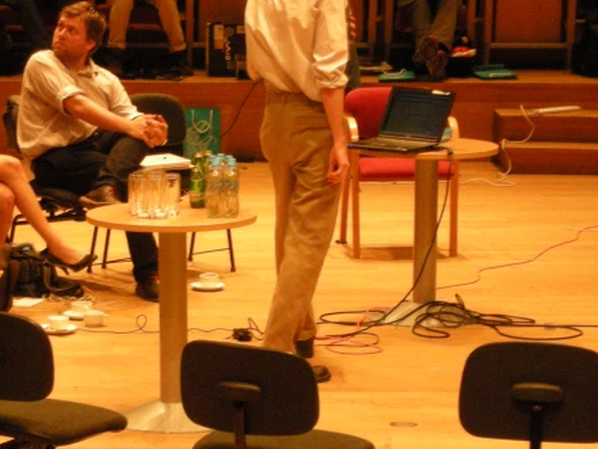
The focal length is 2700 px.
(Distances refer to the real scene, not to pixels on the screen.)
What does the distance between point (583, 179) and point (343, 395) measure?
7.71 m

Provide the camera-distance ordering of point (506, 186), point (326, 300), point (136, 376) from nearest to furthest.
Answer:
1. point (136, 376)
2. point (326, 300)
3. point (506, 186)

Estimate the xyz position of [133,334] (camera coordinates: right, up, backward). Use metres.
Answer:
(-0.65, -0.43, -10.61)

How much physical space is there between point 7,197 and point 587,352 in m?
6.36

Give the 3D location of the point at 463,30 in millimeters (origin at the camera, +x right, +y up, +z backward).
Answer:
(1117, 1321, -18441)

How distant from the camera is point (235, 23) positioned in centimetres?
1841

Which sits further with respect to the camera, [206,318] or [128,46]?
[128,46]

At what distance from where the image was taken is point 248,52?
29.1ft

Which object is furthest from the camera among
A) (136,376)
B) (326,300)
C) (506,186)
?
(506,186)

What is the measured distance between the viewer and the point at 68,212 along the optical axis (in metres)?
12.1

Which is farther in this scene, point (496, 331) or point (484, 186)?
point (484, 186)

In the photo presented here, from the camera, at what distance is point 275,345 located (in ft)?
29.5

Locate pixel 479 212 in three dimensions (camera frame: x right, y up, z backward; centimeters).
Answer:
(99, 7, -1490)

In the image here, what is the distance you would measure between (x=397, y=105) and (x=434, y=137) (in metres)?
0.30

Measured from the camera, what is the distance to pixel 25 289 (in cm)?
1155

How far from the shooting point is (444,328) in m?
10.7

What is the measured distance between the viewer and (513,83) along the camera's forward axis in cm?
1773

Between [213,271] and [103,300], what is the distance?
1015mm

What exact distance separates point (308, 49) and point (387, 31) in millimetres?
10381

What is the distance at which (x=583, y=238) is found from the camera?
13.6 meters

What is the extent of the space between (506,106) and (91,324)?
744cm

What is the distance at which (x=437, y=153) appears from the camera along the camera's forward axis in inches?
407
